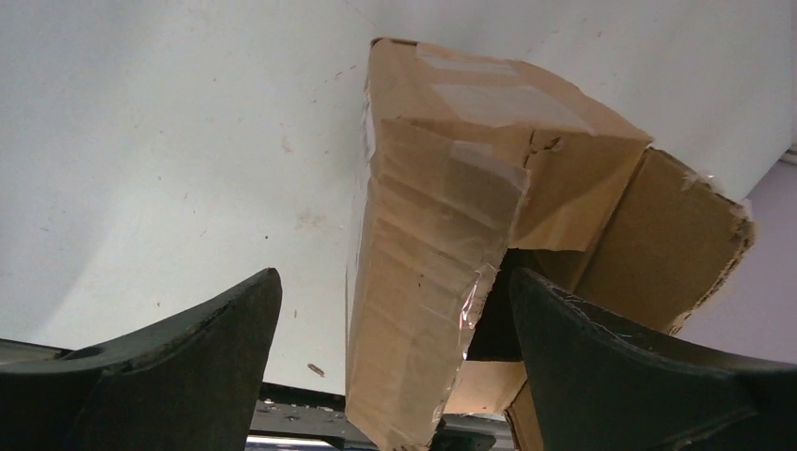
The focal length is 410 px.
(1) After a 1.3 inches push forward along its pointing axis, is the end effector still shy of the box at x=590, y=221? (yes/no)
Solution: No.
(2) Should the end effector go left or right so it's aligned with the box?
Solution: Right.
